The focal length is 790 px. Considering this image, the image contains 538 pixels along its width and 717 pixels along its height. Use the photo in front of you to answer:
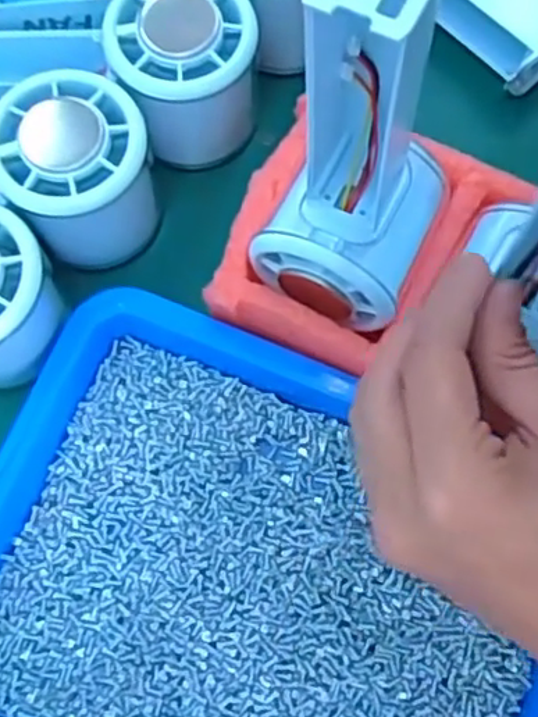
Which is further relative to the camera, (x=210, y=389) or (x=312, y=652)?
(x=210, y=389)

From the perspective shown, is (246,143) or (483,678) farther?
(246,143)

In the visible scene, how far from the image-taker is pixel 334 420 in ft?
0.99

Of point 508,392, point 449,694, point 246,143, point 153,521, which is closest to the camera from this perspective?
point 508,392

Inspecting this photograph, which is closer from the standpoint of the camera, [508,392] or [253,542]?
[508,392]

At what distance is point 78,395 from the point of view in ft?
1.00

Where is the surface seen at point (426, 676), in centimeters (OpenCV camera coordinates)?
(5.5, 11.1, 27.3)

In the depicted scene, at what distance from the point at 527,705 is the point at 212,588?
11.8cm

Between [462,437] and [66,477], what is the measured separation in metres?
0.16

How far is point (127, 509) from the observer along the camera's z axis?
29.9 centimetres

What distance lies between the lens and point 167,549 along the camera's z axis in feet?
0.96

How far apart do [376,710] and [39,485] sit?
0.481 feet

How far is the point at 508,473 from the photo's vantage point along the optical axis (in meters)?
0.20

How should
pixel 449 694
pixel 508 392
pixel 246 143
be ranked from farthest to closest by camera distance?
pixel 246 143 → pixel 449 694 → pixel 508 392

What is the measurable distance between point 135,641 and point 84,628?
0.063ft

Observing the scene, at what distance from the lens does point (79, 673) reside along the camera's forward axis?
0.916ft

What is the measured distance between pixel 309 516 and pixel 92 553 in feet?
0.27

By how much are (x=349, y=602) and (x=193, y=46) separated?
0.691 feet

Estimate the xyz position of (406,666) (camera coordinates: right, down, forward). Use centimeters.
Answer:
(4.8, 10.9, 27.4)

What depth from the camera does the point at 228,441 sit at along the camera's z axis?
0.30 metres

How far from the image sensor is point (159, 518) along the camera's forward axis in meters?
0.30

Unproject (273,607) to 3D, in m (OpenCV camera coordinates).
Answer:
(0.002, 0.091, 0.284)

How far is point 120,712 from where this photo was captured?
27.5 cm
